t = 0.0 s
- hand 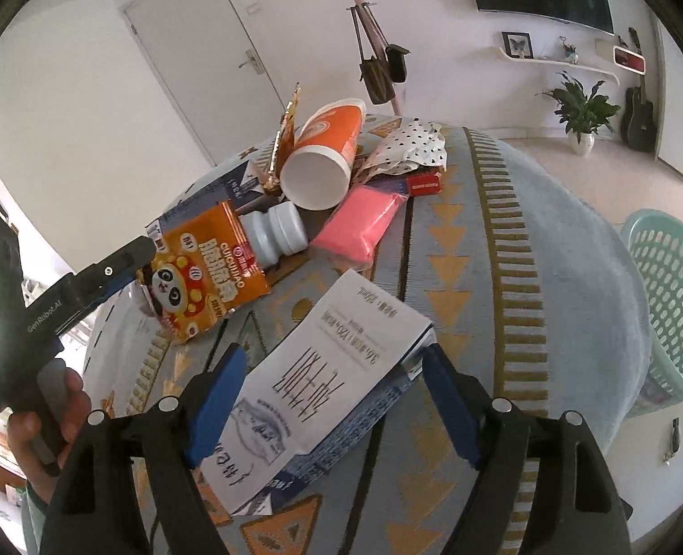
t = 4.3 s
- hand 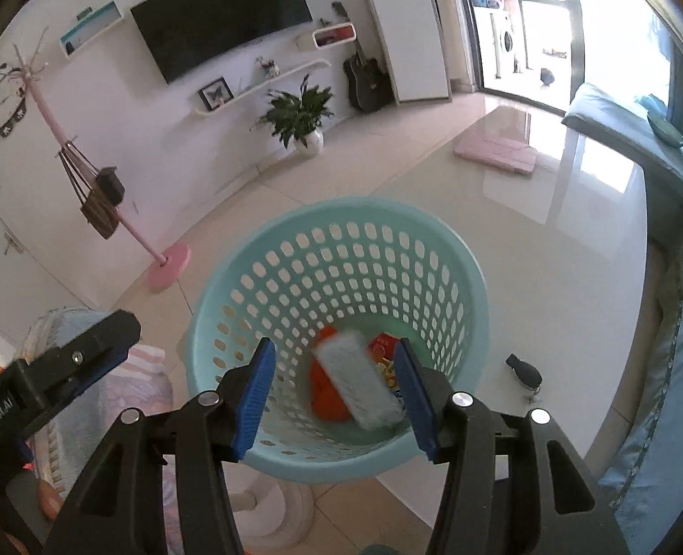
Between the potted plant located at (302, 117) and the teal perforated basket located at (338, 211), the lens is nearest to the teal perforated basket.
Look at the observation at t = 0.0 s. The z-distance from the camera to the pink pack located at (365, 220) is 18.1 cm.
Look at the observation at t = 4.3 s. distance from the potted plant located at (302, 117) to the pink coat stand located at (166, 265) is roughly 120.9 cm
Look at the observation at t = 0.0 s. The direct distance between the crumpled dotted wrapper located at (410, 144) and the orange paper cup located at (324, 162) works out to 7.2 cm.
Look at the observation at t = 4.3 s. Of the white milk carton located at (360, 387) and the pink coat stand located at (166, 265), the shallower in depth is the white milk carton.
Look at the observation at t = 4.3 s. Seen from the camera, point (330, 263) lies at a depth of 34.8 cm.
